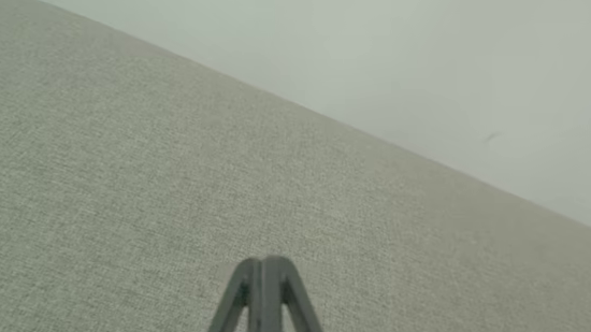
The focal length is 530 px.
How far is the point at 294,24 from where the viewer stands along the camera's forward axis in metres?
0.60

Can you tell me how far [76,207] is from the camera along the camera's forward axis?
229 millimetres

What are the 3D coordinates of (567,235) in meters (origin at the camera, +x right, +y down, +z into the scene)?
(0.227, 0.059, 0.445)

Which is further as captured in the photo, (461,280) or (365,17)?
(365,17)

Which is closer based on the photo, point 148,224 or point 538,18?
point 148,224

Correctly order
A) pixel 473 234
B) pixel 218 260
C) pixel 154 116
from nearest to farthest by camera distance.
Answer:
1. pixel 218 260
2. pixel 154 116
3. pixel 473 234

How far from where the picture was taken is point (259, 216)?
27.6 centimetres

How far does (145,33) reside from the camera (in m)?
0.61

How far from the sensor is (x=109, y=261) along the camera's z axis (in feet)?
0.69

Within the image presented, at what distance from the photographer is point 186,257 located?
0.23m

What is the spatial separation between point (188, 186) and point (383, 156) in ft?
0.66

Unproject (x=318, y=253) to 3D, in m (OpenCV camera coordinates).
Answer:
(0.012, 0.045, 0.269)

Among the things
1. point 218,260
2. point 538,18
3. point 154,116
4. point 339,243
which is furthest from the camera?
point 538,18

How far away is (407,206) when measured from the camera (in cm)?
35.7

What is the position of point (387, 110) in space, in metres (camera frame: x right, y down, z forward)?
(0.106, -0.064, 0.643)

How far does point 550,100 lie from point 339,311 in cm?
50.1

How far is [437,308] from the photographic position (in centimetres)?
27.2

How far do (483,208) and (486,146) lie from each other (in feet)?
0.88

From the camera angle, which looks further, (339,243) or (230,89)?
(230,89)

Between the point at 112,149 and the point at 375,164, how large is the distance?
0.20m

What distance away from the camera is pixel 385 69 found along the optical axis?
0.62m

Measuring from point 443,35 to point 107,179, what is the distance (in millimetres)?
460

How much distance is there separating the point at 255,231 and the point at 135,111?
0.391 ft
